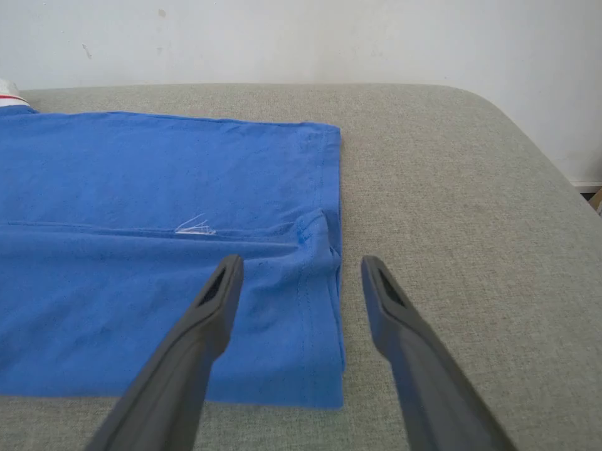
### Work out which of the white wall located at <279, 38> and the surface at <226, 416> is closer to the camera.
the surface at <226, 416>

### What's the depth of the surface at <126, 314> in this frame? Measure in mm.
170 mm

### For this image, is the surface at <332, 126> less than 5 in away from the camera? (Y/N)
N

